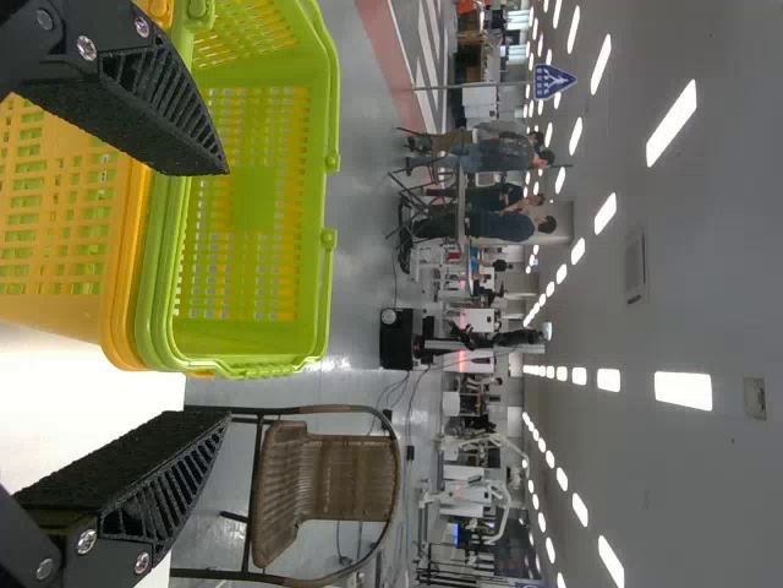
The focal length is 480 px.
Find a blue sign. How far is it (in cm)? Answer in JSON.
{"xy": [553, 81], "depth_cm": 584.0}
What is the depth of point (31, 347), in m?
0.430
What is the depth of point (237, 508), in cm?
208.6
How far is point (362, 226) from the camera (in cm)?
409.3
